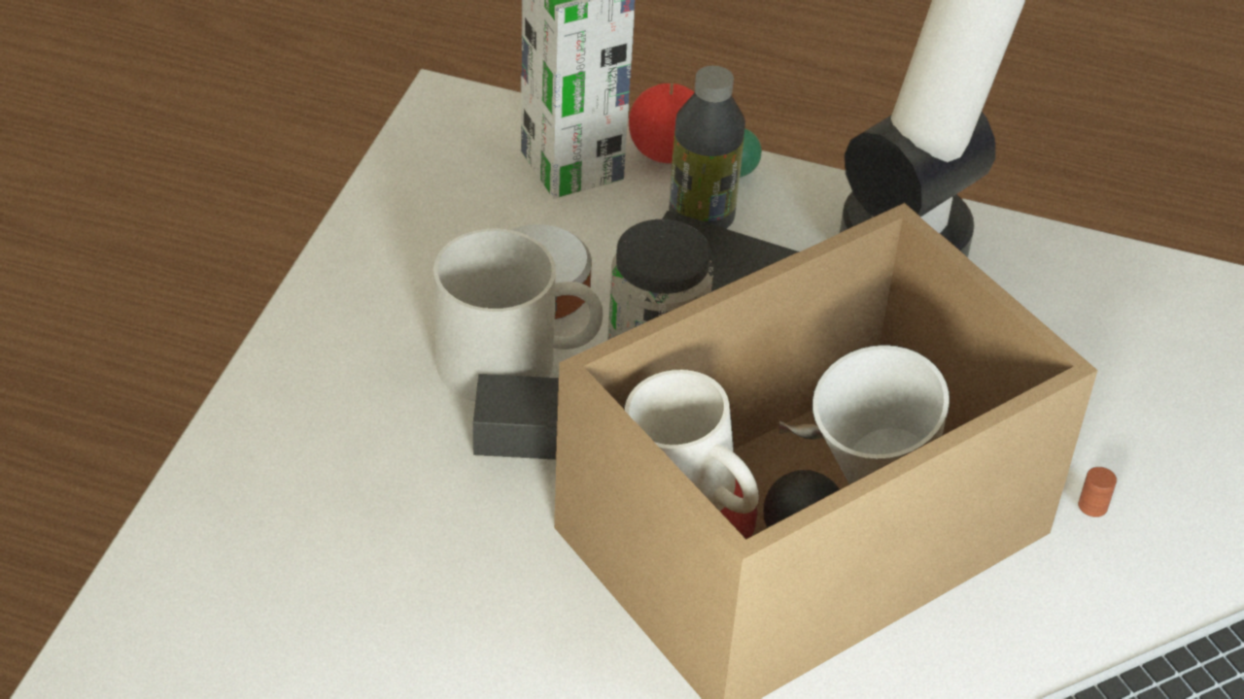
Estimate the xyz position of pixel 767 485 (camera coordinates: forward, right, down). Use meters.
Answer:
(1.552, 0.107, 0.100)

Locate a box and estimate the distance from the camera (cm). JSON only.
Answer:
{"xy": [516, 416], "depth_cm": 154.4}

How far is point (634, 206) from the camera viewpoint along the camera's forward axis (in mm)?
1770

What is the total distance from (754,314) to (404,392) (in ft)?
0.962

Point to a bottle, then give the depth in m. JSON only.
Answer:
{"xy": [708, 150], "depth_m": 1.685}

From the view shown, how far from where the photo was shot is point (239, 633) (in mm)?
1440

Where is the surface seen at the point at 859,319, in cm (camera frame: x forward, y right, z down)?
(156.8, 17.6, -2.2)

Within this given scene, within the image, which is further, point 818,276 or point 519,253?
point 519,253

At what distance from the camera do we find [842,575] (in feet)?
4.521

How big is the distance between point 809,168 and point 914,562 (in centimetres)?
48.9

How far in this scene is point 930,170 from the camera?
163.3cm

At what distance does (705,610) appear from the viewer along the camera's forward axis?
4.458 feet

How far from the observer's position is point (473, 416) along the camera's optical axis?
154.3cm

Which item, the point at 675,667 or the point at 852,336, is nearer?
the point at 675,667

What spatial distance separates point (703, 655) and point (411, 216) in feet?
1.729

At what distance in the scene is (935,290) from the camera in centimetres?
151.7

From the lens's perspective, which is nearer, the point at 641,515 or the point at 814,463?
the point at 641,515

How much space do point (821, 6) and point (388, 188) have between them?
1466mm

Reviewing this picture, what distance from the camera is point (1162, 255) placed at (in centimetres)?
175.5
